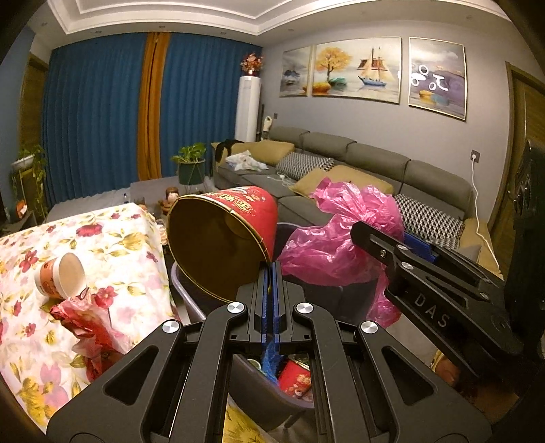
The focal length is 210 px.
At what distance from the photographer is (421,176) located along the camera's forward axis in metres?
1.349

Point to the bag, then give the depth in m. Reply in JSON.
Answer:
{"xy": [344, 234], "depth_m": 0.162}

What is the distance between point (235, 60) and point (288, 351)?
3.730 meters

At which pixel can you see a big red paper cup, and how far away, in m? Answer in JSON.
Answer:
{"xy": [224, 234], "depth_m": 0.166}

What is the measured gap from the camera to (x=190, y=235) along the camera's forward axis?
14.1cm

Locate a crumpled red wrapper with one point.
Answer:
(89, 323)

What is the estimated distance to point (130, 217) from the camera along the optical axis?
41.2cm

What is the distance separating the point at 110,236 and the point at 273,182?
169.3 cm

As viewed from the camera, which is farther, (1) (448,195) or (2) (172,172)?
(2) (172,172)

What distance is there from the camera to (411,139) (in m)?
1.485

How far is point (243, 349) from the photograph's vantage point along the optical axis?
6.6cm

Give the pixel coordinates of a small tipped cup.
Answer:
[61, 276]

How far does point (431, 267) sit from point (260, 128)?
352.7cm

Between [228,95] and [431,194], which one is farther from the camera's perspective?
[228,95]

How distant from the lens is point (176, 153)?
2.829m

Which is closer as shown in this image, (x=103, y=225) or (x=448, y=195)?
(x=103, y=225)

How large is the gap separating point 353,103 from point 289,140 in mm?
964

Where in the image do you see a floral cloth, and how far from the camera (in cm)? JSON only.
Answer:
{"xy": [112, 245], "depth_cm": 30.8}

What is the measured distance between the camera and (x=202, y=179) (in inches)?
50.51

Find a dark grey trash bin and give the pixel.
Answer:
(268,401)

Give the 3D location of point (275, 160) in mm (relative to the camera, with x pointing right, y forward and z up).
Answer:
(54, 2435, 686)

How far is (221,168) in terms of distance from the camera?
242.5 centimetres

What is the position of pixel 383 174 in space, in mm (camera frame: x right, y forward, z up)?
(1007, 1634, 379)
